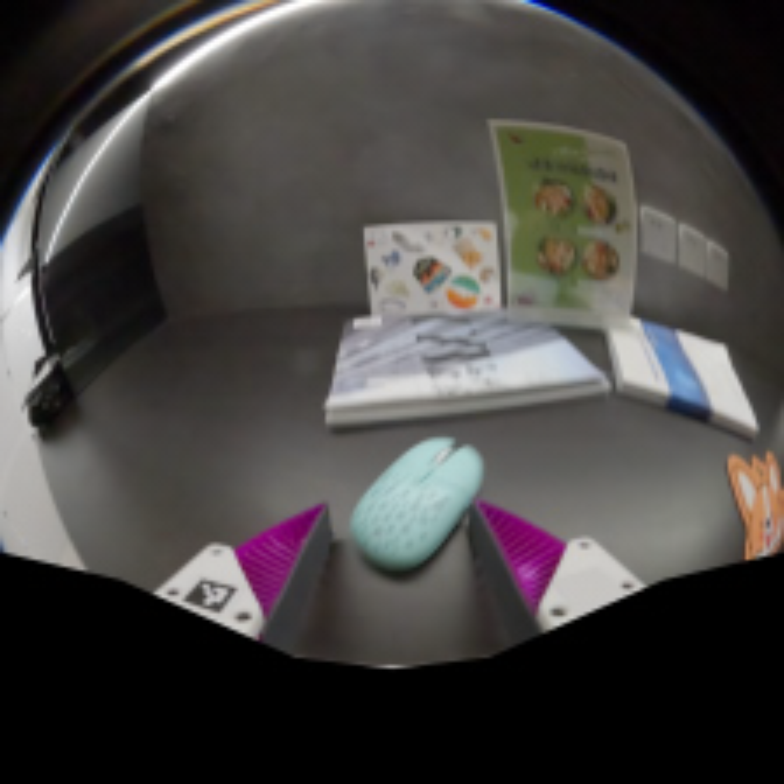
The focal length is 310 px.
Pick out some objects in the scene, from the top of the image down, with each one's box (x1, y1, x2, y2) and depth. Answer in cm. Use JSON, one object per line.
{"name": "green food flyer", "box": [490, 119, 637, 326], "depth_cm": 29.4}
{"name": "white book", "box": [326, 312, 609, 427], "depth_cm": 33.7}
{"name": "mint green computer mouse", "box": [350, 438, 483, 570], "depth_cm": 15.4}

